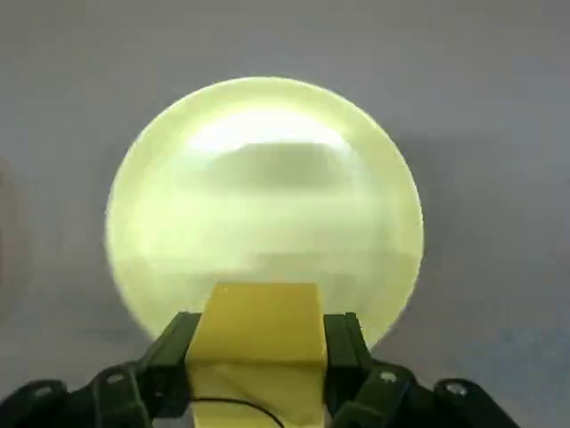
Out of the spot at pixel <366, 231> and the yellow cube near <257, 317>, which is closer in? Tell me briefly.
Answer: The yellow cube near <257, 317> is the nearer one.
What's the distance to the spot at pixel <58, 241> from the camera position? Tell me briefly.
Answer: Roughly 0.224 meters from the viewpoint.
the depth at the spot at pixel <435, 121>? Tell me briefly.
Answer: About 0.205 meters from the camera.
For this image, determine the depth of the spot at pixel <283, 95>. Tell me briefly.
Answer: 0.196 meters.
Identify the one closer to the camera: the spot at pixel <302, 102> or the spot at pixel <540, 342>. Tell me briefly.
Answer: That's the spot at pixel <302, 102>.
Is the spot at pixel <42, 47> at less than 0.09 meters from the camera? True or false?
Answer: false
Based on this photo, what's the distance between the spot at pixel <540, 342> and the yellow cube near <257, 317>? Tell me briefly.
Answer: About 0.214 meters.
